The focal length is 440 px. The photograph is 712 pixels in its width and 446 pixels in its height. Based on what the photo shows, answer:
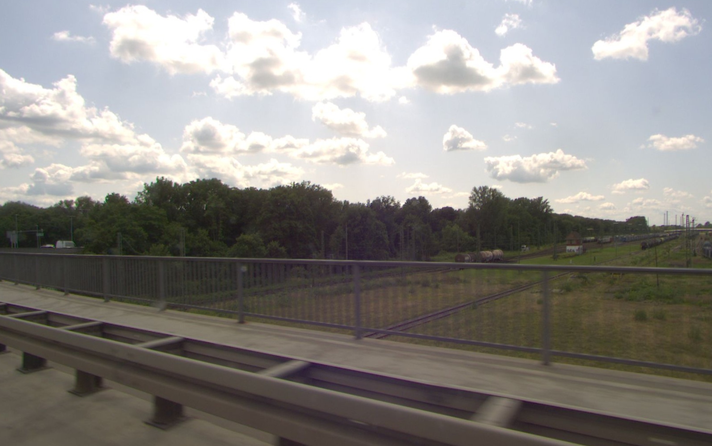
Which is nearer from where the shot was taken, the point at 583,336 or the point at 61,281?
the point at 61,281

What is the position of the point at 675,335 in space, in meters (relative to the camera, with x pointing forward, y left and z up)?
(38.55, -29.61, -10.01)

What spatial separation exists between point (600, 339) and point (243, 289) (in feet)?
133

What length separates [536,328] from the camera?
4344cm

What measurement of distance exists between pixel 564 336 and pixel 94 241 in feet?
257

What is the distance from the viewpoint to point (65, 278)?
11600mm

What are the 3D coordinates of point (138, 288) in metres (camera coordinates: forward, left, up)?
(9.16, 4.44, -1.29)

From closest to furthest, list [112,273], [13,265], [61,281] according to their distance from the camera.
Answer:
[112,273], [61,281], [13,265]

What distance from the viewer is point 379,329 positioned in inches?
1842

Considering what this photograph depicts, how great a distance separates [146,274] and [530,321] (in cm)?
4600

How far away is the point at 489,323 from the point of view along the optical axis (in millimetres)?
46004

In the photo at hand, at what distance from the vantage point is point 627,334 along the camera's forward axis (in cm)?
3975

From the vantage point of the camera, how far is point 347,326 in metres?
46.5

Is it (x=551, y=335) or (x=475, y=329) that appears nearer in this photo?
(x=551, y=335)

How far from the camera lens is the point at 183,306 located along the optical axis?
26.5 ft

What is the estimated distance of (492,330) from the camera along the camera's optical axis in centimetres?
4312

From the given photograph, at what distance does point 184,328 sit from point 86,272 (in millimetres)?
5399

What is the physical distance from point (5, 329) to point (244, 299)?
2.97 metres

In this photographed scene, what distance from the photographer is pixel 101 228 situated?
268ft

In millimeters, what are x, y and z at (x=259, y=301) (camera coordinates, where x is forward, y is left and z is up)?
(6754, 1475, -1162)

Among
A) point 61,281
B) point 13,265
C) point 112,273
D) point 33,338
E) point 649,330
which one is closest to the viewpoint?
point 33,338

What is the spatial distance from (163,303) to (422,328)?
39145 millimetres

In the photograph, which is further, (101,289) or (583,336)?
(583,336)
